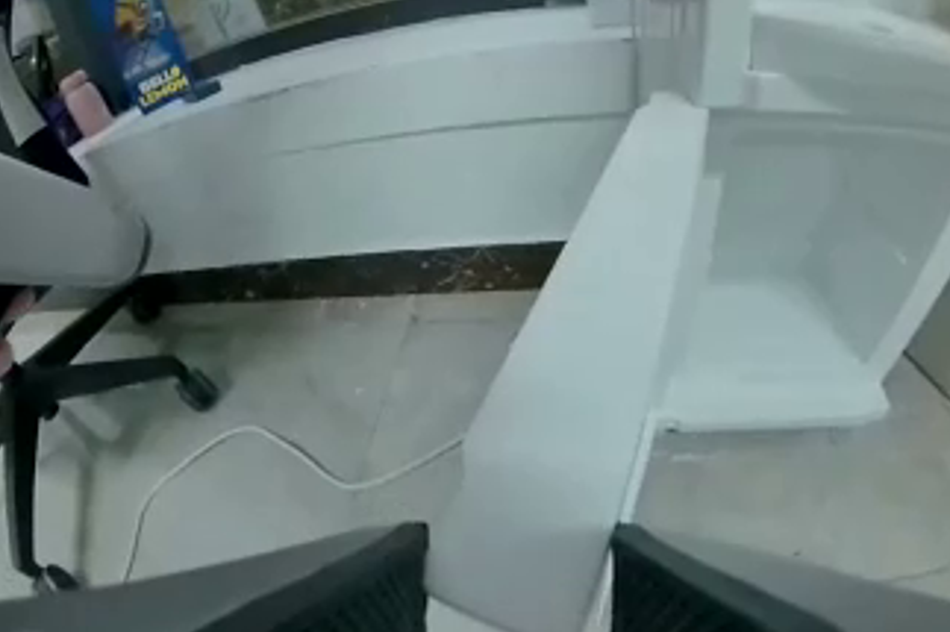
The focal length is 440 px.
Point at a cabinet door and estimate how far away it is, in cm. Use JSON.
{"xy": [569, 398], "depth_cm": 12.0}
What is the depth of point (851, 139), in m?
0.43
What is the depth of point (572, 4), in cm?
65.6
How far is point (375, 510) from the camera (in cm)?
50.8
